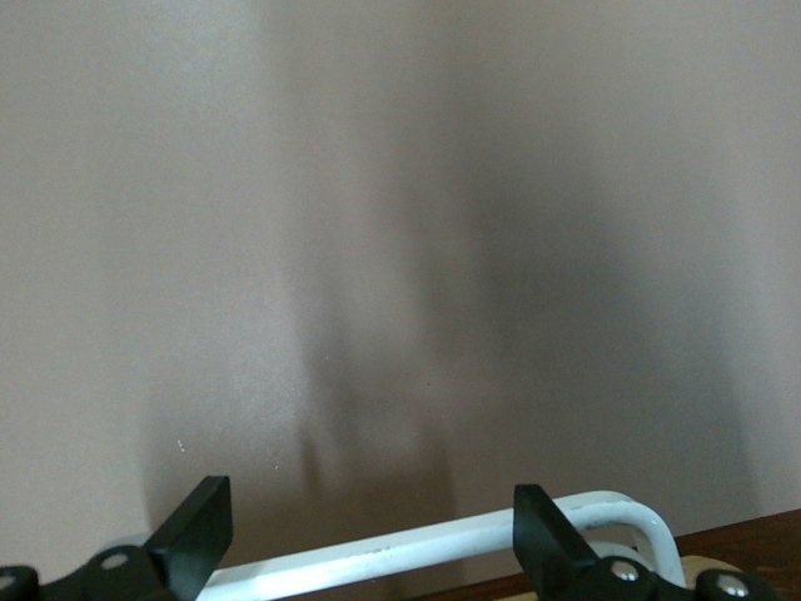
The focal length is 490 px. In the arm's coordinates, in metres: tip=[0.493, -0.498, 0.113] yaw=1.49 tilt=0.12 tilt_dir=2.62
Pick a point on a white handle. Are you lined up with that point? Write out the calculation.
White handle: pixel (438, 542)
Where the gripper would land: (377, 416)
Offset right in the picture ≈ 0.020 m
Offset up in the picture ≈ -0.010 m
Picture right, in the arm's axes = (cos(yaw), sin(yaw)) = (cos(1.49), sin(1.49)) = (0.081, 0.997)
Picture up, in the arm's axes = (-sin(yaw), cos(yaw)) = (-0.997, 0.081)
Move = offset right * picture right + offset up * picture up = 0.020 * (0.081, 0.997) + (-0.010) * (-0.997, 0.081) = (0.012, 0.019) m
New position = tip + move = (0.493, -0.498) + (0.012, 0.019) = (0.505, -0.479) m
Distance to move = sqrt(0.012^2 + 0.019^2) = 0.022 m
Lined up (within 0.02 m)? 0.022 >= 0.02, so no
